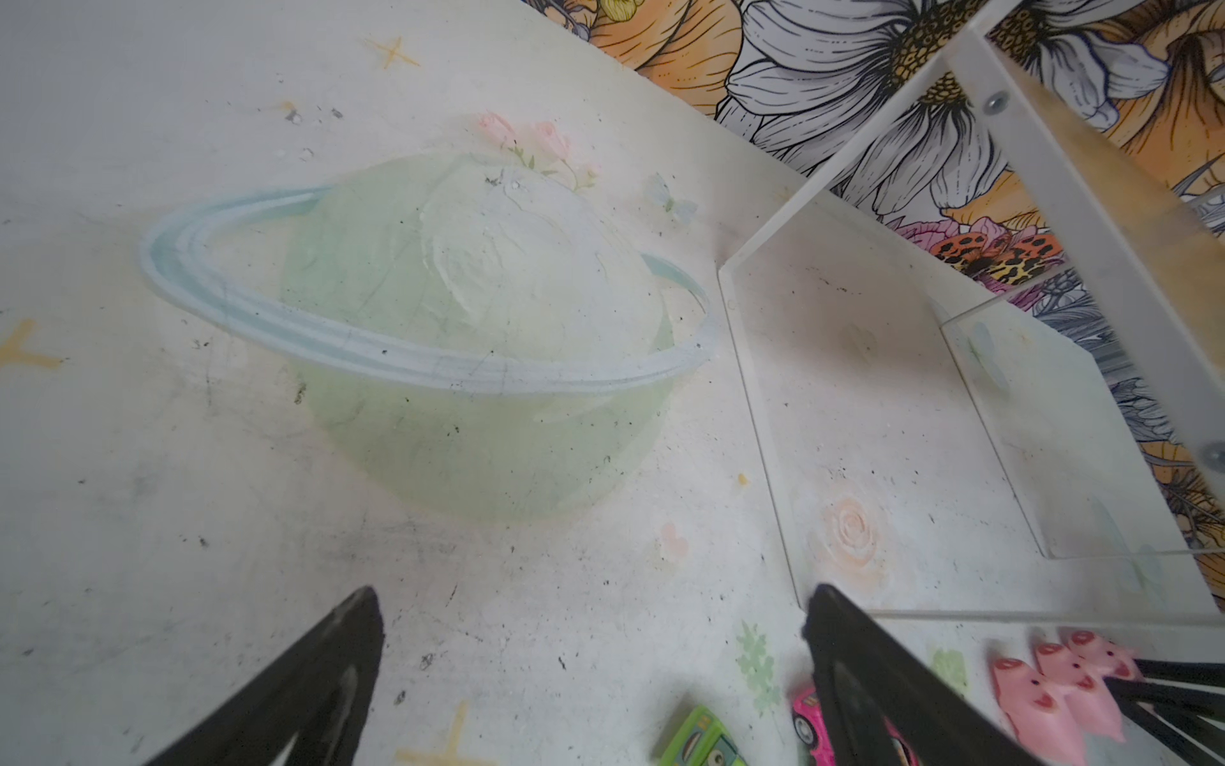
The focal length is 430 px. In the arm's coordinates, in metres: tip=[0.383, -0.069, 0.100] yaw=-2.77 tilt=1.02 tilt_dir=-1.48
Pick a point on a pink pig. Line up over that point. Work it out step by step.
Pink pig: at (1078, 682)
Going straight down, the gripper lands at: (496, 618)
Offset right in the image ≈ 0.366 m
Offset up in the image ≈ -0.035 m
Image right, in the arm's axes = (cos(yaw), sin(yaw)) = (cos(-2.77), sin(-2.77)) = (-0.932, -0.363)
Image up, in the arm's axes = (-sin(yaw), cos(yaw)) = (0.363, -0.932)
Move = offset right · image right + offset up · image up = 0.366 · (-0.932, -0.363) + (-0.035) · (0.363, -0.932) = (-0.354, -0.100) m
Goal = tip + move = (0.383, -0.069) + (-0.354, -0.100) = (0.029, -0.169) m
Distance to move = √((-0.354)² + (-0.100)²) = 0.368 m
Lined up before moving (within 0.02 m)? 0.368 ≥ 0.02, so no
